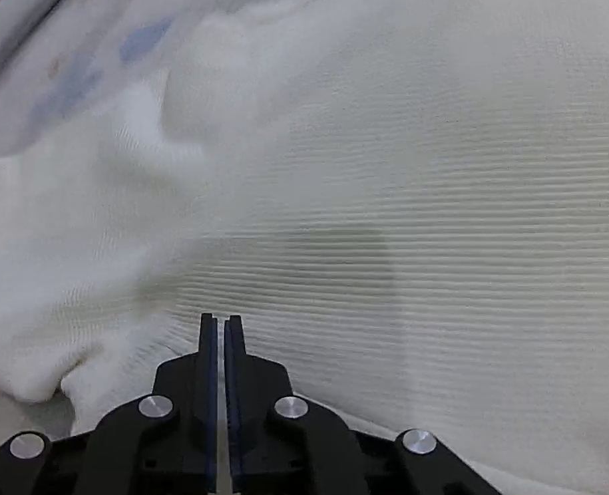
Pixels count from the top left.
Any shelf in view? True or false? false
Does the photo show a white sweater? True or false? true
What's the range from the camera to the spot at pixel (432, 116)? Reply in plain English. Measured from the camera, the spot at pixel (432, 116) is 16.1 cm away.
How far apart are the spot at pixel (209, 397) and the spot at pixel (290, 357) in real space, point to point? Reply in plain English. The vector from the spot at pixel (209, 397) to the spot at pixel (290, 357) has a length of 5.4 cm.
